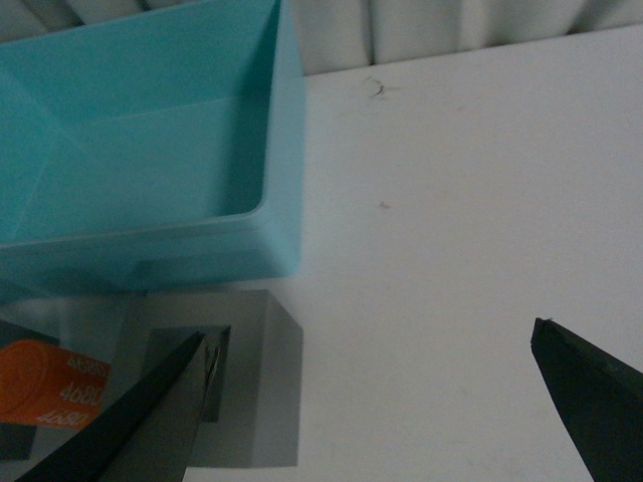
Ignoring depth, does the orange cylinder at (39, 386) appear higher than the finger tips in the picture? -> No
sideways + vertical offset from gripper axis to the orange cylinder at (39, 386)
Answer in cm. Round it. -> Left: 17 cm and down: 11 cm
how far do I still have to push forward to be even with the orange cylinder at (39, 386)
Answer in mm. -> About 79 mm
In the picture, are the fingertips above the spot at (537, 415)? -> Yes
